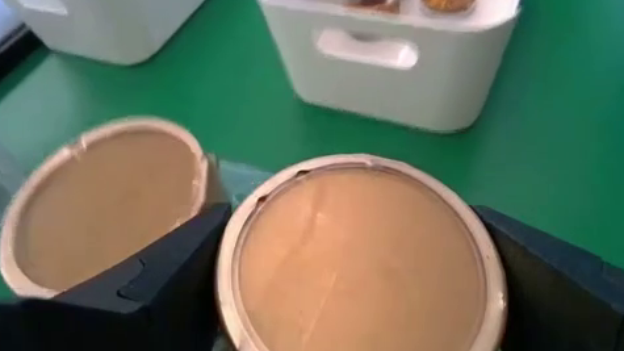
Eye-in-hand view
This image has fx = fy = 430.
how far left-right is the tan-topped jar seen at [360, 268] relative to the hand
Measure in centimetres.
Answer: right: 0.2
